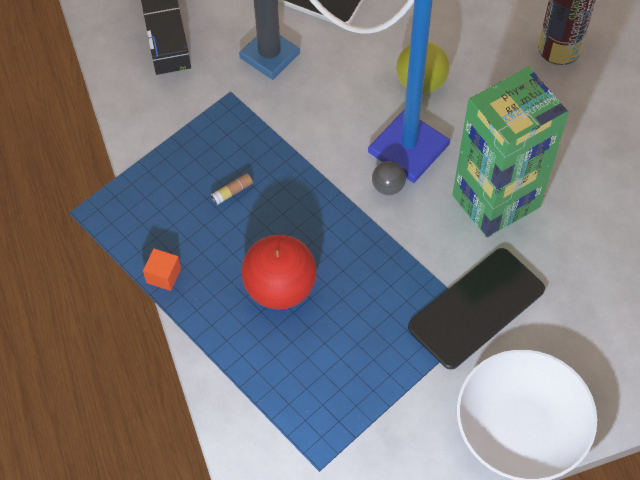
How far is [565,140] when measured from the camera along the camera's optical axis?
4.803 feet

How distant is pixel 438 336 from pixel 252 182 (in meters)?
0.29

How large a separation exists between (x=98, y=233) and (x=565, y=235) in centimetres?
53.7

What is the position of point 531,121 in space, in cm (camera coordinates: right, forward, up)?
(21.5, 124.2, 12.0)

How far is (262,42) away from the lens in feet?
4.87

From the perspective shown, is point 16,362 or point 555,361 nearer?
point 555,361

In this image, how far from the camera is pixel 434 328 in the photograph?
133.9 centimetres

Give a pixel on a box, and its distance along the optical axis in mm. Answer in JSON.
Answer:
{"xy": [508, 150], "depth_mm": 1239}

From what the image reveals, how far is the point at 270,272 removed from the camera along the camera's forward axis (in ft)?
4.27

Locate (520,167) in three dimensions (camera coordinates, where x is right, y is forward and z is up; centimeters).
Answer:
(21.2, 129.2, 7.7)

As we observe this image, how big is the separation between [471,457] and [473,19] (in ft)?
1.90

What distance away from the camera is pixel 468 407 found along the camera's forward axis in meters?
1.28

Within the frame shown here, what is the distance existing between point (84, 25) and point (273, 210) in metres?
0.37

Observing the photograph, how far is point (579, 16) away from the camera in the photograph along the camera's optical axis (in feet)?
4.69

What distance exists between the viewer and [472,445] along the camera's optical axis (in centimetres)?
125.5

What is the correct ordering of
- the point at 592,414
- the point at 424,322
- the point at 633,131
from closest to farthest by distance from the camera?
the point at 592,414, the point at 424,322, the point at 633,131

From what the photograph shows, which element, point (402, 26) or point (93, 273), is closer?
point (402, 26)

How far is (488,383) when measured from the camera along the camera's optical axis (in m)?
1.30

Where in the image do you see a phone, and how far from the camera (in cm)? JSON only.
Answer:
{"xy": [476, 308], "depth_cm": 135.0}
